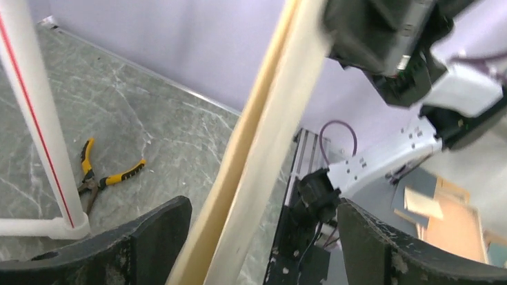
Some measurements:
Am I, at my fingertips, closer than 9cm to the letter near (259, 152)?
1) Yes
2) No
1) Yes

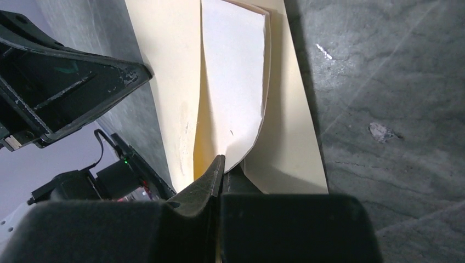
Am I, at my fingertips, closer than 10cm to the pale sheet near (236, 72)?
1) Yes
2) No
1) Yes

